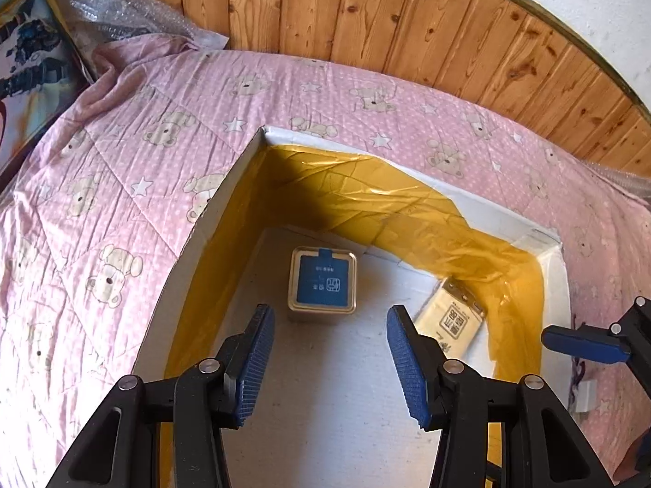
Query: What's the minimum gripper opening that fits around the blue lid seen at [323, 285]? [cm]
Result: 4.6
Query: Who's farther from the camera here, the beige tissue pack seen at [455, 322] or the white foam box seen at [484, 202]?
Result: beige tissue pack
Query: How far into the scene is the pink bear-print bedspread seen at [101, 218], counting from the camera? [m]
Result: 0.234
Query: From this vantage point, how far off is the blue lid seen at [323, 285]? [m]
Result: 0.192
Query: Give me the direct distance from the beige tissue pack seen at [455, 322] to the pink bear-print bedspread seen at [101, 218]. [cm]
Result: 36.3
